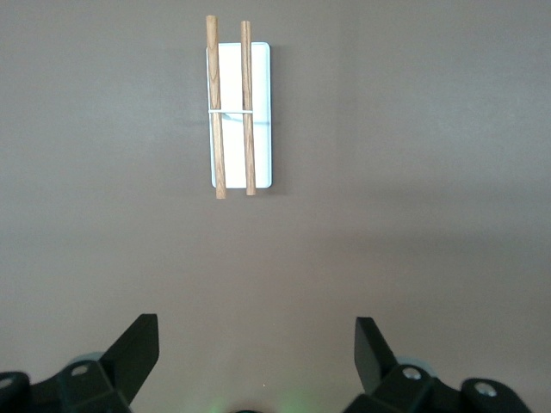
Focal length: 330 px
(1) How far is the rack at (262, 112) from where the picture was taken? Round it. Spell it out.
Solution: fifty-six centimetres
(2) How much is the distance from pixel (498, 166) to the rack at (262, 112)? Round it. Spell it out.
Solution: forty-one centimetres
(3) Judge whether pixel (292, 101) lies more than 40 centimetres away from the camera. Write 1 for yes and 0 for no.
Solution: 1
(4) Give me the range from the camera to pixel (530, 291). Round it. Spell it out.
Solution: sixty centimetres
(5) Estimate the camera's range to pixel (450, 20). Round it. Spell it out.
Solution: fifty-three centimetres
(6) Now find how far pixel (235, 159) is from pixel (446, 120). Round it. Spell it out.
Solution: thirty-six centimetres
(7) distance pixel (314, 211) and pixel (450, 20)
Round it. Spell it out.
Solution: thirty-eight centimetres
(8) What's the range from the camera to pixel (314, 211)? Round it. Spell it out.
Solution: sixty centimetres
